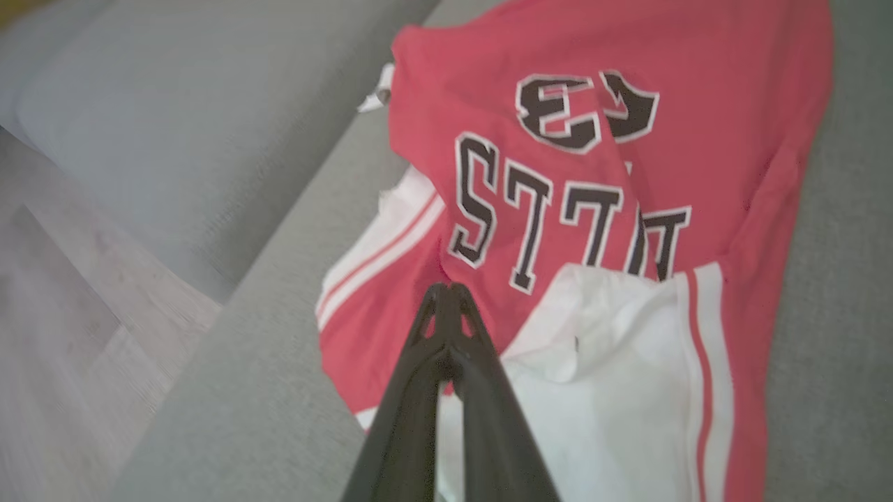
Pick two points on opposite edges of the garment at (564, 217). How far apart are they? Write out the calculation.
Actual size ~ 20.8 cm
Edges: (395, 189), (786, 254)
Size in pixels = sqrt((786 - 395)**2 + (254 - 189)**2) = 396 px
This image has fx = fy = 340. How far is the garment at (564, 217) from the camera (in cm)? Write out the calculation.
Depth = focal length * actual size / size in pixels = 340 * 20.8 / 396 = 17.9 cm
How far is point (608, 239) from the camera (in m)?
0.16
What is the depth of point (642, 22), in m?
0.21
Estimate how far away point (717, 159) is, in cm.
17.7
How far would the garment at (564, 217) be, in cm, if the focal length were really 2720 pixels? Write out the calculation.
Depth = focal length * actual size / size in pixels = 2720 * 20.8 / 396 = 142.9 cm
